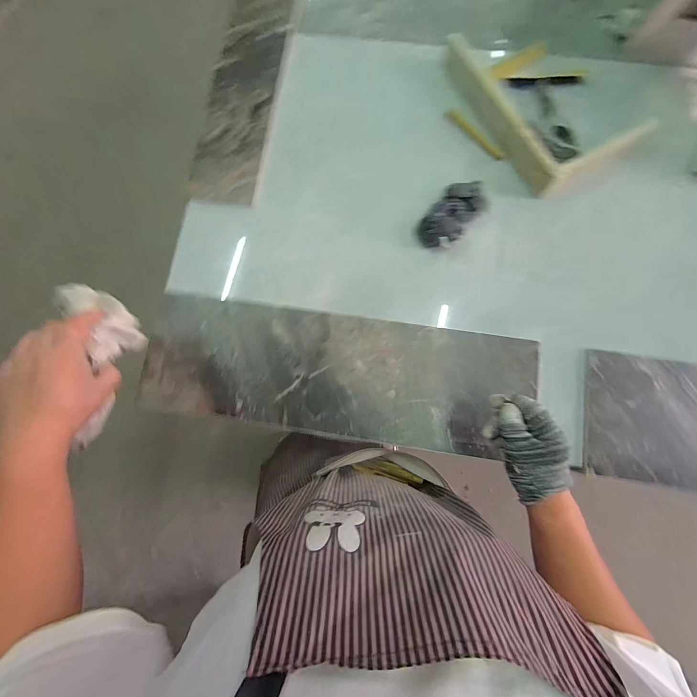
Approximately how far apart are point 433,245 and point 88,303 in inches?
19.14

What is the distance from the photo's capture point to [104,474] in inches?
45.80

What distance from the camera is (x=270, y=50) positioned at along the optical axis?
59.8 centimetres

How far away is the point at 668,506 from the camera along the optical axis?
135.1 centimetres

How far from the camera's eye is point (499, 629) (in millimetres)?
238

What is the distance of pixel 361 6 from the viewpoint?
0.62 meters

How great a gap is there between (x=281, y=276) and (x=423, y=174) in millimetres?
314

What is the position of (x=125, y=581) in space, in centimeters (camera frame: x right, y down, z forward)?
(-82.8, 86.2, 115.3)

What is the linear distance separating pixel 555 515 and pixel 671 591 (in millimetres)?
1787

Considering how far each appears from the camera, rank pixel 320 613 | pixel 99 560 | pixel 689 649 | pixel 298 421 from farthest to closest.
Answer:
pixel 689 649 → pixel 99 560 → pixel 298 421 → pixel 320 613

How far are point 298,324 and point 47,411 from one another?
1.028 feet

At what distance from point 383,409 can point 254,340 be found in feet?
0.77

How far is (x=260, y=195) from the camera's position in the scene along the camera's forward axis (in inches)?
21.91

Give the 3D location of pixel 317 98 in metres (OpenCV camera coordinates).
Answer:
(-0.059, -0.472, 0.587)

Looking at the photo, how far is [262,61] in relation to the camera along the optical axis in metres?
0.59

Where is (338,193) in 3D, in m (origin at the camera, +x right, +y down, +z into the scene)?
(-0.018, -0.284, 0.572)

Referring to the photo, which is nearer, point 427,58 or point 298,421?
point 298,421

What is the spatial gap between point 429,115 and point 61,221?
6.924ft

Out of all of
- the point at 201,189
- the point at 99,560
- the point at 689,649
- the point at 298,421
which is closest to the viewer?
the point at 298,421

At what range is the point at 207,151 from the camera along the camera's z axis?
562mm

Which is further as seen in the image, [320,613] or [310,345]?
[310,345]

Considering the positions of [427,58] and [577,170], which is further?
[427,58]

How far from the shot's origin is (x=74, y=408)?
0.32 metres
